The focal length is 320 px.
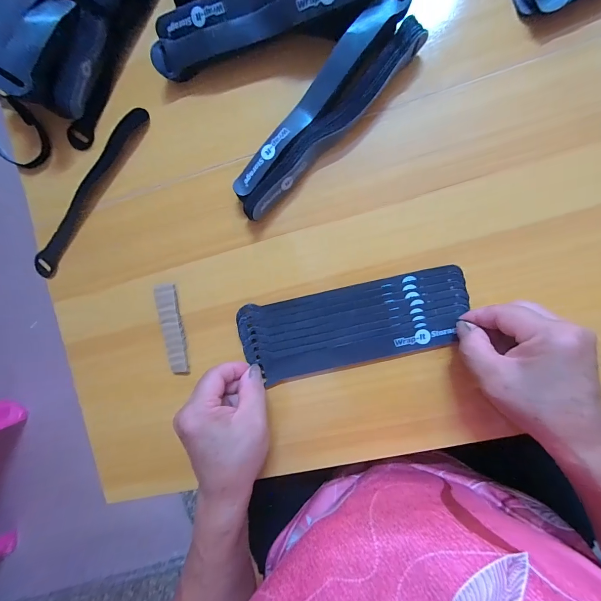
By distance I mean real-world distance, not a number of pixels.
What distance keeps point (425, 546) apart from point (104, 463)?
31.6cm

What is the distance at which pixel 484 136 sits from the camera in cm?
26.5

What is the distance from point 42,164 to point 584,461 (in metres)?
0.514

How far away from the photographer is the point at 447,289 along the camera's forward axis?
0.271 metres

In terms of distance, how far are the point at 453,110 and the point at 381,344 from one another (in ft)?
0.679

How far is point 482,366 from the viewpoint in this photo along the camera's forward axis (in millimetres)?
229

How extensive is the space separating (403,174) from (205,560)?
0.356 meters

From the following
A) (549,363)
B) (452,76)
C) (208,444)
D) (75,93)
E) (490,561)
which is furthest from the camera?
(75,93)

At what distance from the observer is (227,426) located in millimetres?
248

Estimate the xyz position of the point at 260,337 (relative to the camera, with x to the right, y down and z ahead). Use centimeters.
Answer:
(-3.8, 3.5, 29.8)

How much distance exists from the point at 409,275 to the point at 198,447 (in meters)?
0.218

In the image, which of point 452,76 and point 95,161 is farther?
point 95,161

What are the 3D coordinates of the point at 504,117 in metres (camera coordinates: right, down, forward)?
(0.168, -0.151, 0.264)

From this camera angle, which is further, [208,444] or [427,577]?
[208,444]

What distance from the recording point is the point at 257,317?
0.976 feet

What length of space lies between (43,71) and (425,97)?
0.331m

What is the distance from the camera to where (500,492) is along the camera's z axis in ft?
0.980

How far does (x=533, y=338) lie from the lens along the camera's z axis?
20.9 centimetres

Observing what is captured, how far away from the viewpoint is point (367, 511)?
235 millimetres

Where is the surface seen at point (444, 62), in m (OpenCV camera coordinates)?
(0.121, -0.200, 0.269)

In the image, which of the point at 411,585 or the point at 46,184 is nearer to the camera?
the point at 411,585

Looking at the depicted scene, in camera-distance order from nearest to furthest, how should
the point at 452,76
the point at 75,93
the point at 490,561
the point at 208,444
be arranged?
the point at 490,561, the point at 208,444, the point at 452,76, the point at 75,93

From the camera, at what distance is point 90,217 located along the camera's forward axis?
31.9 cm
